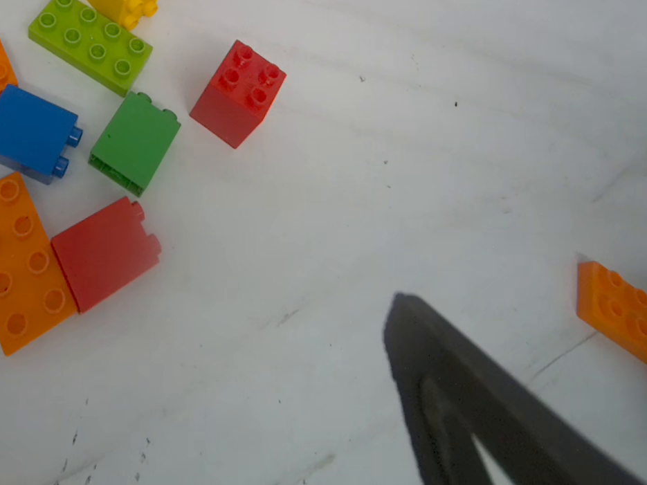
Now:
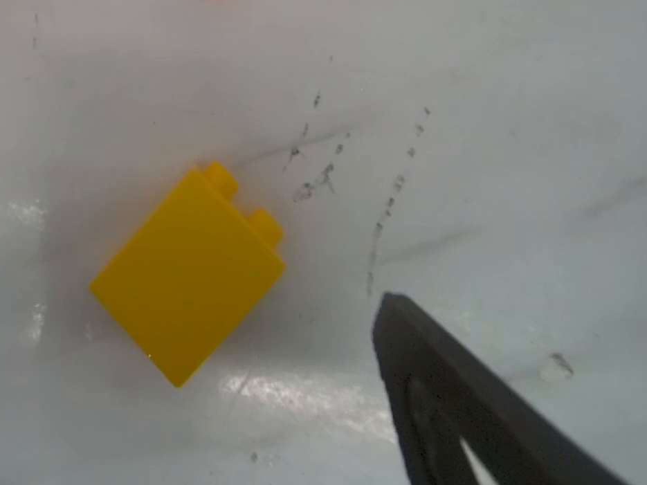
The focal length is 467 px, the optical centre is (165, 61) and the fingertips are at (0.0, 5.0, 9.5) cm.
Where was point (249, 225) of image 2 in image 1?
out of view
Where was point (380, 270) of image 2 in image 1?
out of view
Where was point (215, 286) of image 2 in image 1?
out of view
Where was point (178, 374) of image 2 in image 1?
out of view
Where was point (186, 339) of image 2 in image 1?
out of view
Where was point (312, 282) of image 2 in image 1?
out of view
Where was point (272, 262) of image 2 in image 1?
out of view
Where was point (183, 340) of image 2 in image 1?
out of view
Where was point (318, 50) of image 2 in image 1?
[78, 395]
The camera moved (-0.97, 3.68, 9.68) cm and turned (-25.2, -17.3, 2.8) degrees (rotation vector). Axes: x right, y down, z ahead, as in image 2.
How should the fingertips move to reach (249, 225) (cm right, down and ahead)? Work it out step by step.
Match in image 1: out of view, so can't triangulate
Depth by eye ≈ 11.5 cm
Right of the camera ≈ 2.1 cm
Down from the camera ≈ 3.8 cm
From the fingertips = (right, down, depth) - fingertips = (2.1, 3.8, 11.5) - (0.0, 5.0, 9.5) = (2.1, -1.2, 2.0) cm
If I closed now, would that point be between the fingertips? no
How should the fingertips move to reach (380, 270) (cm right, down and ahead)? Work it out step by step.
Match in image 1: out of view, so can't triangulate
Depth by eye ≈ 12.4 cm
Right of the camera ≈ 5.7 cm
Down from the camera ≈ 5.2 cm
From the fingertips = (right, down, depth) - fingertips = (5.7, 5.2, 12.4) - (0.0, 5.0, 9.5) = (5.7, 0.2, 2.9) cm
If I closed now, would that point be between the fingertips? no
